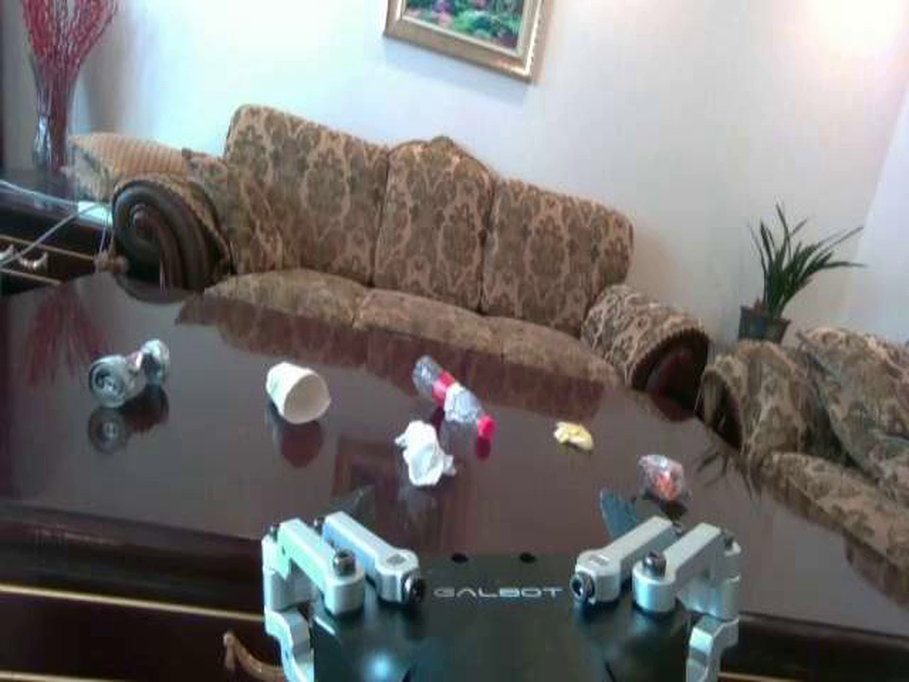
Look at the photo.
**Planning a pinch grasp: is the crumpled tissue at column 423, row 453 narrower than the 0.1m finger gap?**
yes

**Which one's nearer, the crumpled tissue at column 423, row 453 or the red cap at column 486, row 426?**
the crumpled tissue

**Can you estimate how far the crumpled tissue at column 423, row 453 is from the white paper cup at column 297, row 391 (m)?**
0.229m

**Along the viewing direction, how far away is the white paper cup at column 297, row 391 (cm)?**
76.3cm

